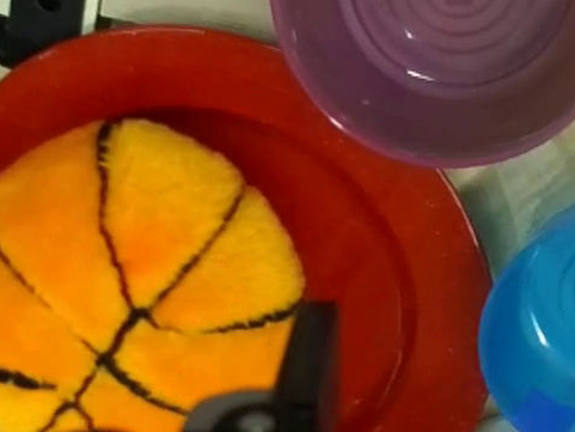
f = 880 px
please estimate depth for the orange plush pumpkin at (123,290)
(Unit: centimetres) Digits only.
31.7
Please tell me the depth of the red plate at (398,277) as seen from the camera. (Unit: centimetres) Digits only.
38.7
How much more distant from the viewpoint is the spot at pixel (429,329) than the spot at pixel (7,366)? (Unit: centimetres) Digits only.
5.3
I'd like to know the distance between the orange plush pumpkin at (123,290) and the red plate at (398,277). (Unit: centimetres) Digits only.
12.6
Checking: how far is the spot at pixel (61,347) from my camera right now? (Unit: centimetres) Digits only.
32.3
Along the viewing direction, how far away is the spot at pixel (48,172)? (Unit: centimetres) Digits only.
33.5
